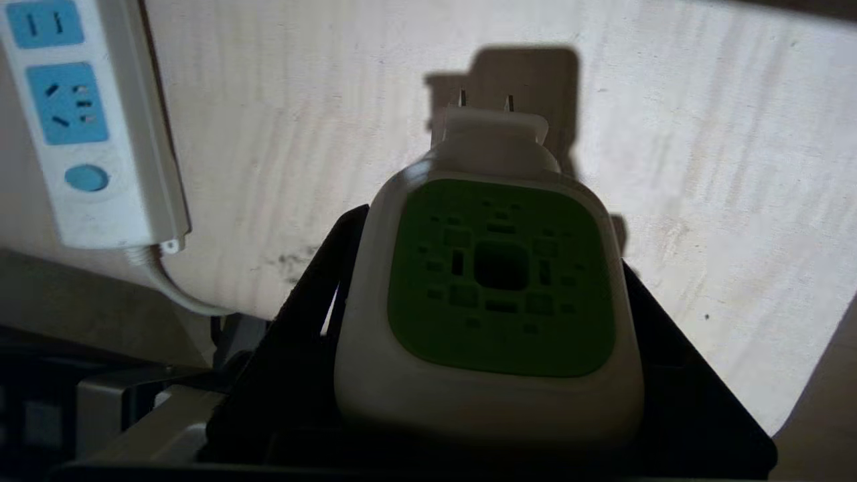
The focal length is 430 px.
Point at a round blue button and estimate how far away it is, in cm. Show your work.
Location: (86, 177)
Edge pixels: (65, 178), (108, 178)
Size in the image = 108 - 65 = 43 px
Physical size ≈ 2.2 cm
Depth = focal length · physical size / size in the image = 430 · 2.2 / 43 = 22.0 cm
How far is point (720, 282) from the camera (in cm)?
20.4
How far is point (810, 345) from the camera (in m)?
0.201
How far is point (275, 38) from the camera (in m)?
0.210
